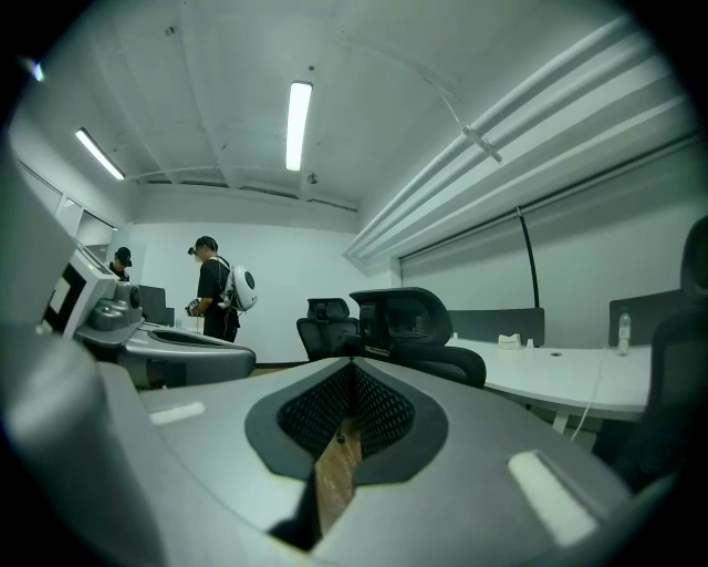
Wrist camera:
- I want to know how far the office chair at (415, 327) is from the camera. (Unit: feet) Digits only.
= 1.4
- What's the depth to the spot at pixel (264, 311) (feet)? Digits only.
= 7.9
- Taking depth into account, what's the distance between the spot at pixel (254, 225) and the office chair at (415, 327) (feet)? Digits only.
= 10.1
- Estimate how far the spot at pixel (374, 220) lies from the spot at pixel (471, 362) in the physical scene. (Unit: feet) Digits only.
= 5.7
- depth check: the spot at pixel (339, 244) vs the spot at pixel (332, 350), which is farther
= spot at pixel (339, 244)
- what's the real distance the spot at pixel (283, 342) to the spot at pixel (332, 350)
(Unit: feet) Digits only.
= 5.4
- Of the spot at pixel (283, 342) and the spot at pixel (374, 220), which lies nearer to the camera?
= spot at pixel (374, 220)
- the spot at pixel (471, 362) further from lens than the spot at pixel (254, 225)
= nope
